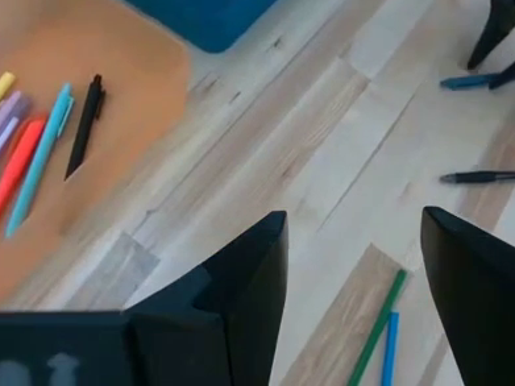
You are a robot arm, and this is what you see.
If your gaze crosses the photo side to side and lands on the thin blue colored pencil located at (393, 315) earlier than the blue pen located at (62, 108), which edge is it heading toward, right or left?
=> left
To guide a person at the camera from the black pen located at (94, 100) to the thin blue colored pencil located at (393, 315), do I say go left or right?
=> right
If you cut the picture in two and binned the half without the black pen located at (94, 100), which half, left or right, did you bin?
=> right
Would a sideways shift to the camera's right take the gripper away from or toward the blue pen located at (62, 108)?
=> away from
